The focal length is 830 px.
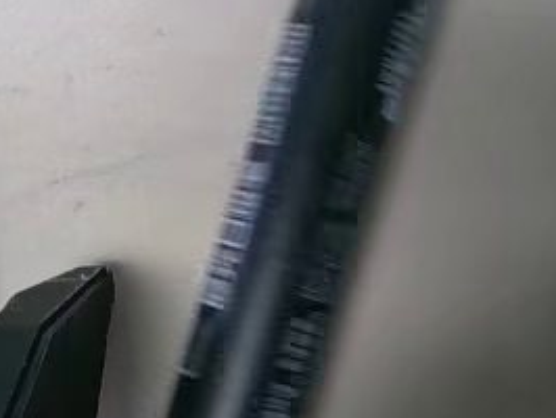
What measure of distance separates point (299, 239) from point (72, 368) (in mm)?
34

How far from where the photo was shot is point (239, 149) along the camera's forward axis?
0.122 m

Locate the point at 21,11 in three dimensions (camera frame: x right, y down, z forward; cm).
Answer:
(-3.8, -2.9, 12.4)

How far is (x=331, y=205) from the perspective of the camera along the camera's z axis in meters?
0.111

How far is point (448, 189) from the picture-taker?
0.121 meters

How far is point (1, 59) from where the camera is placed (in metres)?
0.123

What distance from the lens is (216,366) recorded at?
110 mm

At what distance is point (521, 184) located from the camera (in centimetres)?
12.1

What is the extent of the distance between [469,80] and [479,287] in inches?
1.21

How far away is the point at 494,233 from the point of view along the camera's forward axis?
120mm

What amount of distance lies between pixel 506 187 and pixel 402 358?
2.9 cm

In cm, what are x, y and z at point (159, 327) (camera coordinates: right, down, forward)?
(-1.7, 1.7, 11.9)

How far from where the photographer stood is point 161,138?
12.2 cm

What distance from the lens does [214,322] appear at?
11.2 centimetres

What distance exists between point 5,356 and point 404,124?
6.4 centimetres

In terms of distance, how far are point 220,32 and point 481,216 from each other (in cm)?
4.7

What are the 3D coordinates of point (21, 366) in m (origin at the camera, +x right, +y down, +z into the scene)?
(-0.028, 0.018, 0.091)

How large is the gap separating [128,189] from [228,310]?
25mm
